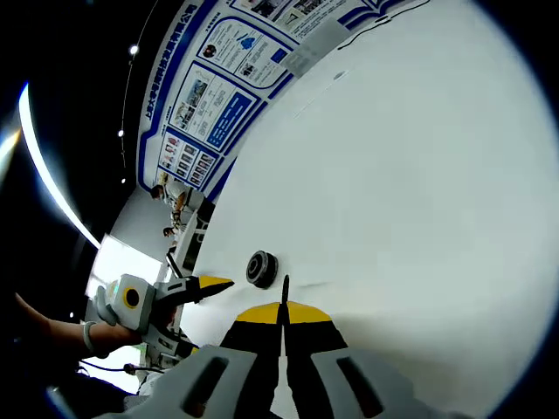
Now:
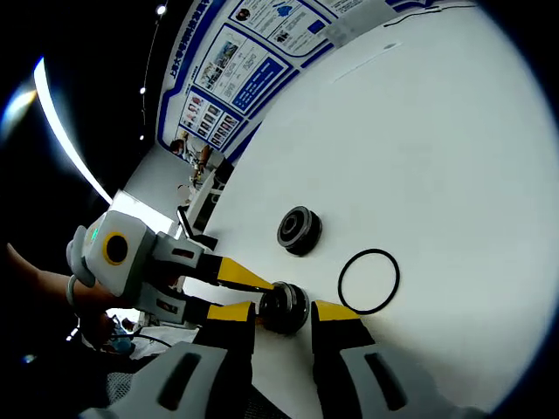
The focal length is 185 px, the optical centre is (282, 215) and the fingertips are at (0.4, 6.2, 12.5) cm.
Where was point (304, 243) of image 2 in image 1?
[264, 280]
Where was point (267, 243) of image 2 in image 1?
[242, 280]
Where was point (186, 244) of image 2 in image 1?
[175, 281]
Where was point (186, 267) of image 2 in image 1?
[179, 293]
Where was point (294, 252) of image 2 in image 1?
[259, 286]
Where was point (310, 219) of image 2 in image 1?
[267, 260]
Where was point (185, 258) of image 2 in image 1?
[177, 288]
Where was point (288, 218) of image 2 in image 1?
[252, 261]
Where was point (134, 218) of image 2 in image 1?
[139, 278]
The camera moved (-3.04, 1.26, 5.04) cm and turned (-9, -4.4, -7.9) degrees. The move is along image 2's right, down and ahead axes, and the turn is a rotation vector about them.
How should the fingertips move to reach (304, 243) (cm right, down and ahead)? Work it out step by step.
Match in image 1: (264, 280)
Lens distortion: small
With the camera's turn undone = (264, 280) rotated by (9, 4.4, 7.9) degrees = (272, 247)
Disparity in x = 272 - 304 = -32 px
Pixels from centre = 272 - 282 = -10 px
Depth = (focal length · move right - pixels from centre · move ahead) / disparity = (185 · (-3.04) - (-10) · 5.04) / (-32) = (-562.4 - (-50.4)) / (-32) = -512 / (-32) = 16.0 cm
Right of the camera = (x - centre x) · depth / focal length = (304 - 282) · 16.0 / 185 = 1.9 cm
Down from the camera = (y - centre y) · depth / focal length = (243 - 215) · 16.0 / 185 = 2.4 cm
Offset = (right, down, depth) - fingertips = (1.9, 2.4, 16.0) - (0.4, 6.2, 12.5) = (1.5, -3.8, 3.5) cm
Between the fingers? no
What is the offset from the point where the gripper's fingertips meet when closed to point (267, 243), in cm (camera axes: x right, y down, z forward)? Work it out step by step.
Match in image 1: (242, 280)
Lens distortion: too large to triangulate
Estimated depth ≈ 22.6 cm
Right of the camera = (x - centre x) · depth / focal length = (267 - 282) · 22.6 / 185 = -1.8 cm
Down from the camera = (y - centre y) · depth / focal length = (243 - 215) · 22.6 / 185 = 3.4 cm
Offset = (right, down, depth) - fingertips = (-1.8, 3.4, 22.6) - (0.4, 6.2, 12.5) = (-2.2, -2.8, 10.1) cm
Between the fingers? no
